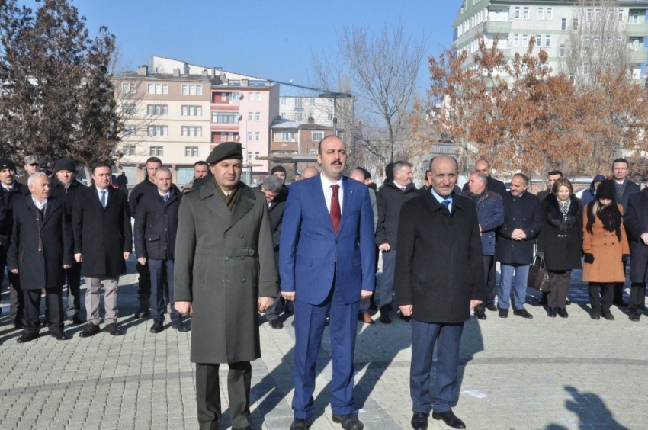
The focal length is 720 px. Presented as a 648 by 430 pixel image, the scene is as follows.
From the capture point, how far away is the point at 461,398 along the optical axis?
638 centimetres

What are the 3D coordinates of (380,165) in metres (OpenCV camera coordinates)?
(2.88, -2.53, 36.53)

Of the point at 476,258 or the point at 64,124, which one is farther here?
the point at 64,124

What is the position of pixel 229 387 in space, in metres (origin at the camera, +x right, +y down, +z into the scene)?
(-0.72, 1.32, 5.48)

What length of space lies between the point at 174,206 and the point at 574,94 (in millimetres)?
30793

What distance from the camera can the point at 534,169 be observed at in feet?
96.6

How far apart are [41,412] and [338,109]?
33287 millimetres

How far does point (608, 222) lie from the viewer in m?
10.5

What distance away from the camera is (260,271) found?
550cm

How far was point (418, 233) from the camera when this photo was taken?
18.9 feet

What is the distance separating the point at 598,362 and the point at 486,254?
2842mm

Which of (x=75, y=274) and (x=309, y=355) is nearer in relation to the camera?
(x=309, y=355)

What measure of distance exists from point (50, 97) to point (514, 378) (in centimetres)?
1949

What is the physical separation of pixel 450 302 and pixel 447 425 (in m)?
0.98

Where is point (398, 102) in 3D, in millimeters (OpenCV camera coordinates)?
(3618, -5473, 35031)

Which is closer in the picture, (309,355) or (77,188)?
(309,355)

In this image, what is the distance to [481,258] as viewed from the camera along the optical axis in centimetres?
582

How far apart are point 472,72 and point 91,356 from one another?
76.4 ft

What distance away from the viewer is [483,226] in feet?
33.3

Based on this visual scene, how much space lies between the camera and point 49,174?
13148 millimetres

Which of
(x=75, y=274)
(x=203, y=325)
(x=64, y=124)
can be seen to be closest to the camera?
(x=203, y=325)

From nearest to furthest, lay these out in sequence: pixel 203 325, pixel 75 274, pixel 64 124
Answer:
pixel 203 325, pixel 75 274, pixel 64 124

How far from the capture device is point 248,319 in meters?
5.44
